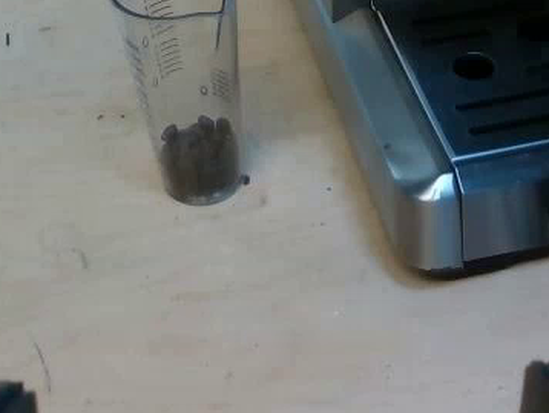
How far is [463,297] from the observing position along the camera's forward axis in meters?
0.402

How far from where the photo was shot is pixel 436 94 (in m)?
0.408

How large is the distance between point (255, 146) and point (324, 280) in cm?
9.4

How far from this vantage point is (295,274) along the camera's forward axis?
0.416 m

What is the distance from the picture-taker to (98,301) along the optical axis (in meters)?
0.411

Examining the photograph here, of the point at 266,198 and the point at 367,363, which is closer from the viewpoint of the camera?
the point at 367,363

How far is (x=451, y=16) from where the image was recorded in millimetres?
445

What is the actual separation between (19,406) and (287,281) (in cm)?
31.1

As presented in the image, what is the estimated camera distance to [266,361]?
15.17 inches

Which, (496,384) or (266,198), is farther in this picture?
(266,198)

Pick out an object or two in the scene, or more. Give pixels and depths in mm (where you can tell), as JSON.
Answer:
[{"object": "measuring glass", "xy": [174, 69]}, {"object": "espresso machine", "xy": [370, 131], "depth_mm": 406}]

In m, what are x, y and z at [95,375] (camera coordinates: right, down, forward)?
(-0.074, 0.070, 0.385)

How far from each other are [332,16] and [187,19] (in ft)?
0.377

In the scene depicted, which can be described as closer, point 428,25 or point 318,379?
point 318,379

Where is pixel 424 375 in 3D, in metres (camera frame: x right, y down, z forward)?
(0.061, 0.068, 0.377)

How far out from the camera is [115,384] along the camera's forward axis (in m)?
0.382

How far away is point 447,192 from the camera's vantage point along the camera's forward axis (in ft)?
1.225

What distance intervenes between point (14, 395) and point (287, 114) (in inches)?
15.33
